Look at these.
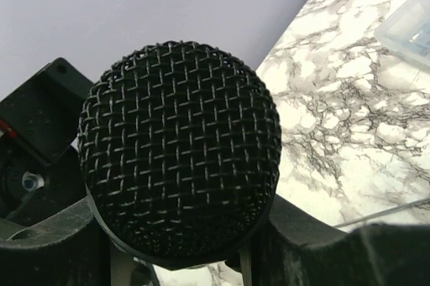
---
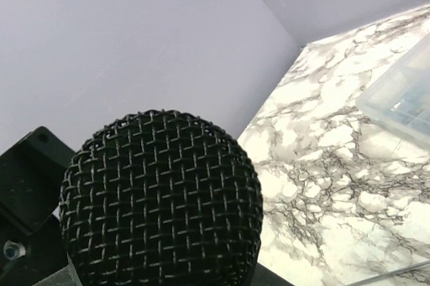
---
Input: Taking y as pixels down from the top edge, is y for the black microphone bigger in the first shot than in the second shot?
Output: no
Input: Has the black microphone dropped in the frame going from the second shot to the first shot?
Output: no
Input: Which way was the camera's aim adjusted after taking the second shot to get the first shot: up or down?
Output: down
